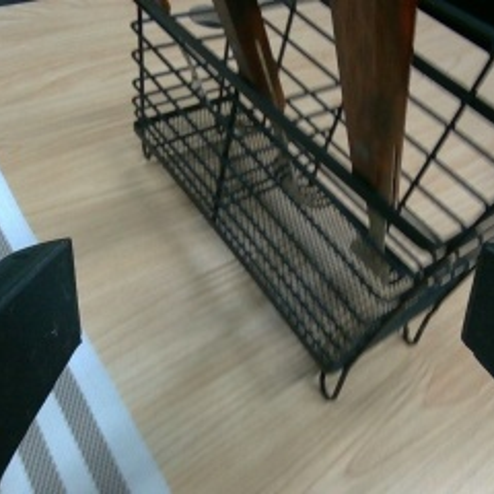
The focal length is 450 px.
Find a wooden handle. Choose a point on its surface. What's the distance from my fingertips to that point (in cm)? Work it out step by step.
Where the fingertips would meet: at (268, 276), depth: about 11.4 cm
Wooden handle: at (243, 25), depth: about 14.4 cm
Forward = object depth - fingertip depth = 14.4 - 11.4 = 3.0 cm
Right of the fingertips: about -0.5 cm
Down from the fingertips: about -7.9 cm
Distance = sqrt(forward^2 + right^2 + down^2) = sqrt(3.0^2 + (-0.5)^2 + (-7.9)^2) = 8.5 cm
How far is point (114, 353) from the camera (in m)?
0.23
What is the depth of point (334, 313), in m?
0.26
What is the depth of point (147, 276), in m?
0.26
